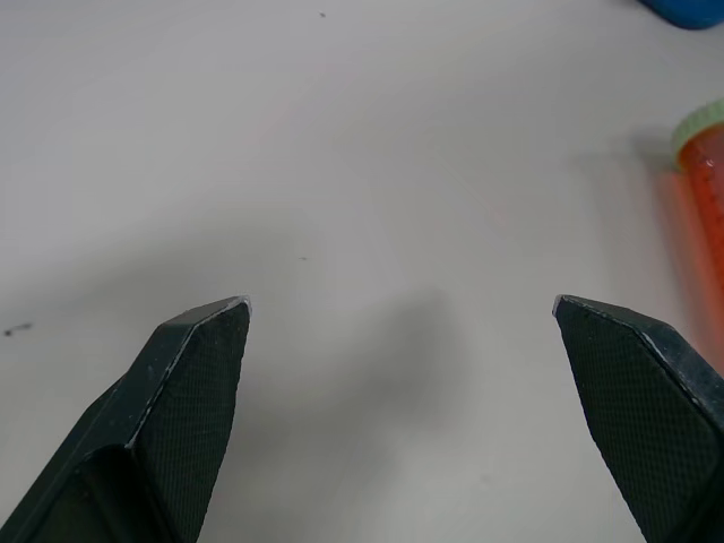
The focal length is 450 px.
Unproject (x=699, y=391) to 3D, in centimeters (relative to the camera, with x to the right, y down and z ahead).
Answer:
(4.6, 1.7, 6.1)

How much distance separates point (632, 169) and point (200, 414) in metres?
0.195

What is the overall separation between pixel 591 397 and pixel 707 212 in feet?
0.422

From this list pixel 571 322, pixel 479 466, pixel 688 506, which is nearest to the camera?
pixel 688 506

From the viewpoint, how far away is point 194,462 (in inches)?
2.74

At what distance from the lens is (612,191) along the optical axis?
0.605ft

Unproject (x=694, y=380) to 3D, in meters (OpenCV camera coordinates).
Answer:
(0.047, 0.015, 0.062)

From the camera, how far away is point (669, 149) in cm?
19.4

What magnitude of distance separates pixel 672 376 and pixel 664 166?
0.163 meters

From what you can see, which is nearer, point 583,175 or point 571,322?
point 571,322

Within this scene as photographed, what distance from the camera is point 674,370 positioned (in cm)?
6.4

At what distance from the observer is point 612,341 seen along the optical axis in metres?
0.079

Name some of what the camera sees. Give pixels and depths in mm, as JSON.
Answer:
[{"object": "red tube", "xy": [708, 191], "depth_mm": 170}]

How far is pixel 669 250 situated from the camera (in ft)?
0.558

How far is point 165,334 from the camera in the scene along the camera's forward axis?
0.237 feet

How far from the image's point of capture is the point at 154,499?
0.060 meters

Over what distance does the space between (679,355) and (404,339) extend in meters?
0.087

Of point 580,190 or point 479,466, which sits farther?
point 580,190
